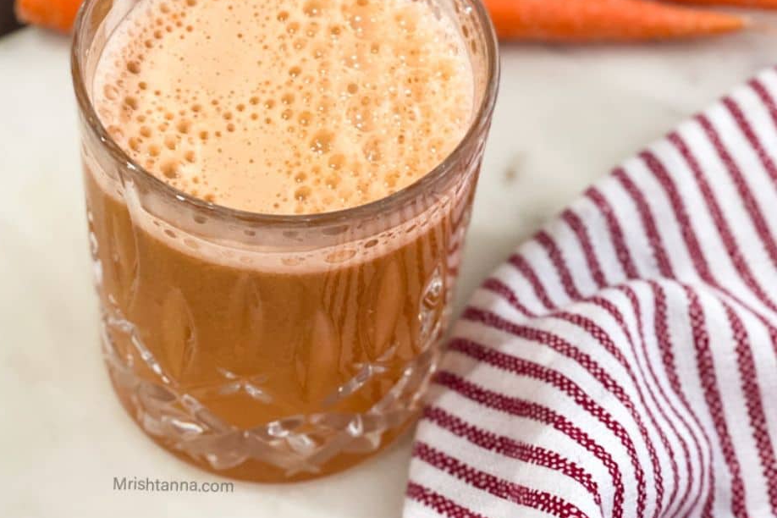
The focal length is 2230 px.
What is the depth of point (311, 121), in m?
0.45
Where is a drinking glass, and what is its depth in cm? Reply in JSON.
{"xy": [276, 283], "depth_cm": 43.4}
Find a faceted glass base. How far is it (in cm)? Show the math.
Position in the image: (270, 438)
Edge pixels: (128, 412), (403, 428)
Apparent size = sqrt((403 - 128)^2 + (428 - 412)^2) = 275 px
Real size: about 6.0 cm
Depth = focal length * real size / apparent size = 2230 * 6.0 / 275 = 48.7 cm
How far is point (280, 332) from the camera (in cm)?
44.7
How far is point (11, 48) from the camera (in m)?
0.57
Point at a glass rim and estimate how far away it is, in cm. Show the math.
Position in the image: (312, 217)
Edge pixels: (71, 51), (494, 93)
Apparent size = sqrt((494 - 71)^2 + (93 - 51)^2) = 425 px
Real size: about 8.3 cm
Depth = focal length * real size / apparent size = 2230 * 8.3 / 425 = 43.6 cm
